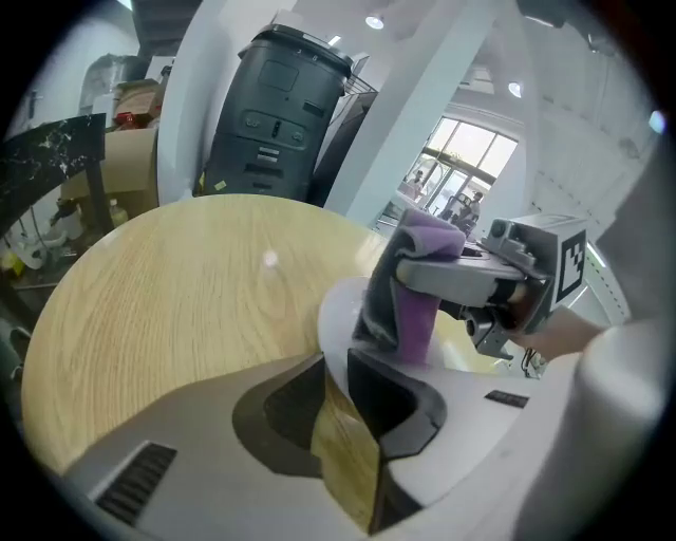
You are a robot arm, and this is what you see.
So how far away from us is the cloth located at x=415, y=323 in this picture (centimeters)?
13.2 cm

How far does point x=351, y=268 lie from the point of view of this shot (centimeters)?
22.3 cm

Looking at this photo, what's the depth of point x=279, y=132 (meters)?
0.590 m

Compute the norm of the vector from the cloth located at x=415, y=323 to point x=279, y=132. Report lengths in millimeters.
914 mm

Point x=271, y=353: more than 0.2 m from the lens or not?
no

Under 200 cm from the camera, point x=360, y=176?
yes

